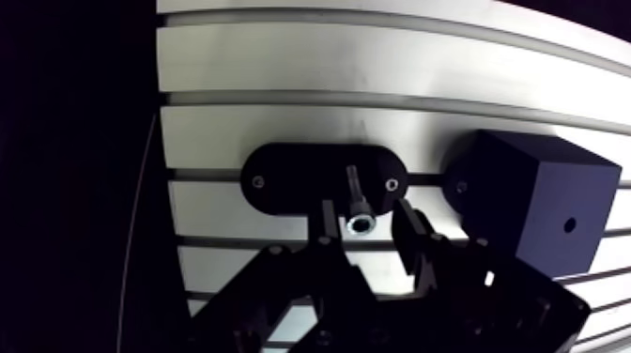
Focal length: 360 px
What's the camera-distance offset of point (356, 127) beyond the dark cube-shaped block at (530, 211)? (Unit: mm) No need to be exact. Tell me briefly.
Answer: 57mm.
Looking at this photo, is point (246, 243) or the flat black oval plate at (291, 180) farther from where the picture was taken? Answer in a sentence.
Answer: The farther one is point (246, 243).
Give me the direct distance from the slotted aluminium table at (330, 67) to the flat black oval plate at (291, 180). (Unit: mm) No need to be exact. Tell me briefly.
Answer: approx 72mm
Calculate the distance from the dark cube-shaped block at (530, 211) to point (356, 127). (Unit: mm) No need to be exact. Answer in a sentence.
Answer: It comes to 115mm.
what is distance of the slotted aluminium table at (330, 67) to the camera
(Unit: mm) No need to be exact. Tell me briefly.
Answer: Around 205mm.
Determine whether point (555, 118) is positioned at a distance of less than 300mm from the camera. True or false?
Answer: true
